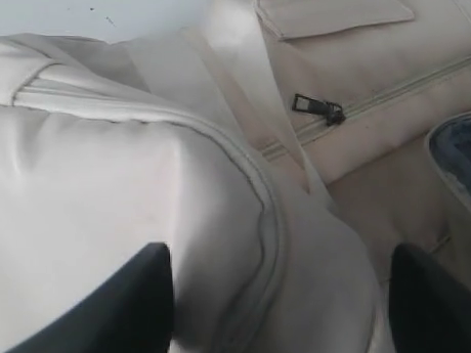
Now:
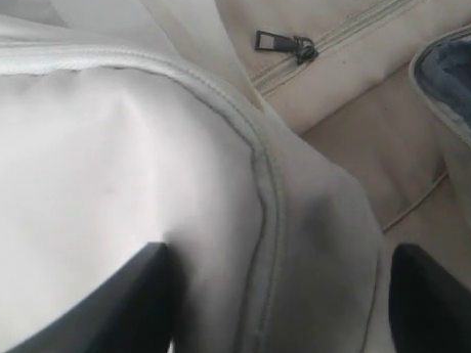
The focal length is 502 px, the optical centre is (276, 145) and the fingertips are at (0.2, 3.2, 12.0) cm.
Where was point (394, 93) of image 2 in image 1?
[410, 159]
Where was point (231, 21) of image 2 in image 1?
[280, 84]
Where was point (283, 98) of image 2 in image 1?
[313, 153]
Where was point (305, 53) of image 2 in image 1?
[334, 117]
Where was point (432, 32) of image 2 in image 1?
[445, 110]
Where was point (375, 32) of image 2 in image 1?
[395, 105]
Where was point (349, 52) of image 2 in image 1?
[372, 120]
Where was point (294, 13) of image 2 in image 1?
[328, 83]
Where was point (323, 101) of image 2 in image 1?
[346, 159]
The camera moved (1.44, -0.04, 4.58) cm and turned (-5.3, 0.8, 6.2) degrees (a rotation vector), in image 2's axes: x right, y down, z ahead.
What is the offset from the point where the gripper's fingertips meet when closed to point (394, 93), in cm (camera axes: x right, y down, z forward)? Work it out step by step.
Match in image 1: (410, 159)
Lens distortion: small
With the camera's turn undone = (410, 159) rotated by (5.3, -0.8, -6.2) degrees = (401, 98)
Shift in x = 401 - 394 = 7 px, too small to triangulate
Estimated depth ≈ 28.6 cm
Right of the camera = (x - centre x) × depth / focal length = (394 - 276) × 28.6 / 502 = 6.7 cm
Down from the camera = (y - centre y) × depth / focal length = (93 - 145) × 28.6 / 502 = -3.0 cm
Offset = (right, down, depth) - fingertips = (6.7, -3.0, 28.6) - (0.2, 3.2, 12.0) = (6.5, -6.2, 16.6) cm
Between the fingers? no
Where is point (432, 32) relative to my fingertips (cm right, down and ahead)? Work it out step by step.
Match in image 1: (445, 110)
Lens distortion: small, but the shift is too small to rely on once the turn is undone
Estimated depth ≈ 31.0 cm
Right of the camera ≈ 9.5 cm
Down from the camera ≈ -6.9 cm
Offset = (right, down, depth) - fingertips = (9.5, -6.9, 31.0) - (0.2, 3.2, 12.0) = (9.3, -10.1, 19.0) cm
Between the fingers? no
